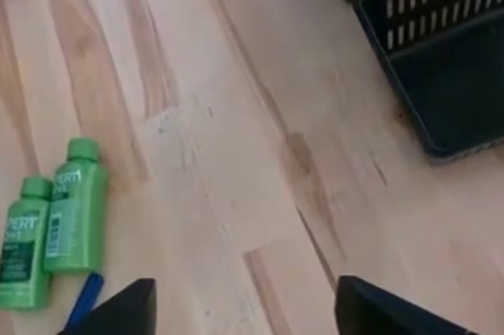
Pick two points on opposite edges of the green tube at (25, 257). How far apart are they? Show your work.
Real size ~ 9.6 cm
Edges: (19, 308), (35, 177)
Size in the image = sqrt((35 - 19)**2 + (308 - 177)**2) = 132 px
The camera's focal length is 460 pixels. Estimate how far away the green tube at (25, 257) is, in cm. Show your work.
Distance = focal length * real size / size in the image = 460 * 9.6 / 132 = 33.5 cm
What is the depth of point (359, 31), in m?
0.314
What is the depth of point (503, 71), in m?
0.275
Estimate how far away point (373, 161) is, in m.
0.285
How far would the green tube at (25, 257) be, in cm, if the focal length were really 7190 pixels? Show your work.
Distance = focal length * real size / size in the image = 7190 * 9.6 / 132 = 522.9 cm
